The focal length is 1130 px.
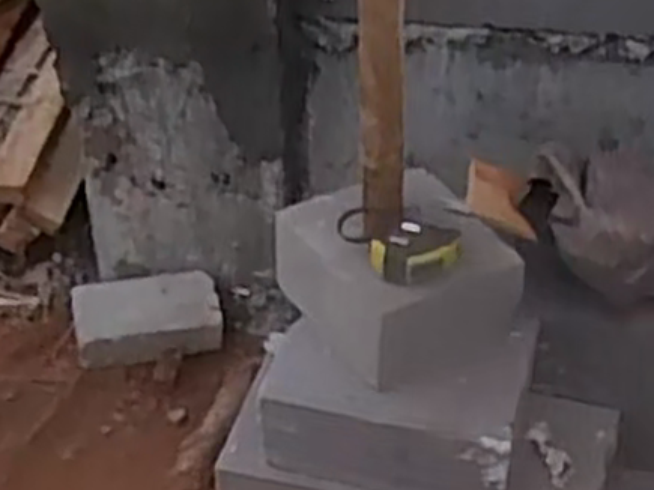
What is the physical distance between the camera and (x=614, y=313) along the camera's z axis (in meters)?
1.187

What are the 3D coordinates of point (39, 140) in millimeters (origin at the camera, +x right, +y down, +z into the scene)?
(-443, -161, 1772)

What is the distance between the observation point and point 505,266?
1.106m

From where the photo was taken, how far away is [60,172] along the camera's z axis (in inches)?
66.93

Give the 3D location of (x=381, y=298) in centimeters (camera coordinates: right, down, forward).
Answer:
(5.2, 5.1, 108.8)

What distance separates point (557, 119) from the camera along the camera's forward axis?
1.536 meters

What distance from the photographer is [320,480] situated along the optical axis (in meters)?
1.133

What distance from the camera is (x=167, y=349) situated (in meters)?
1.620

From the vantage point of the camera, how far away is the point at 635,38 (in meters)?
1.448

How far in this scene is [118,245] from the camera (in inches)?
65.68

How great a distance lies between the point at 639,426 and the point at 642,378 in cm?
7.6

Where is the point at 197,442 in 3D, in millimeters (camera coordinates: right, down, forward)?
(-163, 250, 1429)

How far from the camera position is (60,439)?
4.857 ft

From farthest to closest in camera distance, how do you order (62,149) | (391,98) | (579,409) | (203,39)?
(62,149) → (203,39) → (579,409) → (391,98)

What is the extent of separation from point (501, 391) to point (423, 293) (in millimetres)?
144

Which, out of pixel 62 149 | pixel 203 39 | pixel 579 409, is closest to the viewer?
pixel 579 409

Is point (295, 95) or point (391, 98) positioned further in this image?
point (295, 95)

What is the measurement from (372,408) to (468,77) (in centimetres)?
59.5

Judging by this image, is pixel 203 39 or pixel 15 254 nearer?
pixel 203 39

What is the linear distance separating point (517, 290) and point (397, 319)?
12.6cm

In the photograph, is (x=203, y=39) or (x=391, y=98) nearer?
(x=391, y=98)

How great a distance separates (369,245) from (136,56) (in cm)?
57.2

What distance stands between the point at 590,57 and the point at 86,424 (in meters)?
0.820
